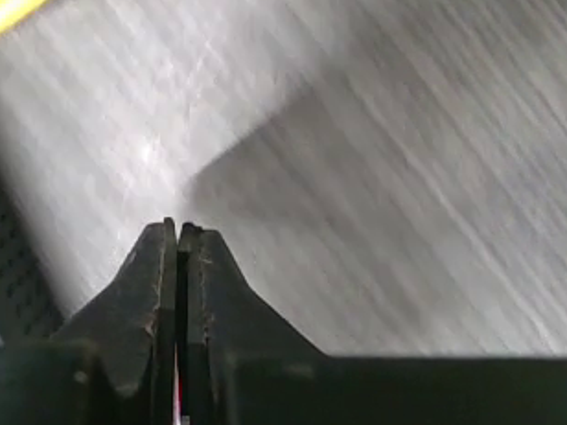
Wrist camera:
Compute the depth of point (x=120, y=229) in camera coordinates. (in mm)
166mm
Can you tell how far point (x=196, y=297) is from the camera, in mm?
103mm
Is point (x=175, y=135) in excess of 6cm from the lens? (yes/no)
Yes
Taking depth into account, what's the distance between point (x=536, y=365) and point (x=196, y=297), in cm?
7.1cm
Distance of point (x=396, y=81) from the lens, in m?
0.146m
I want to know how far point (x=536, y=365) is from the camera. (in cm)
3.6cm
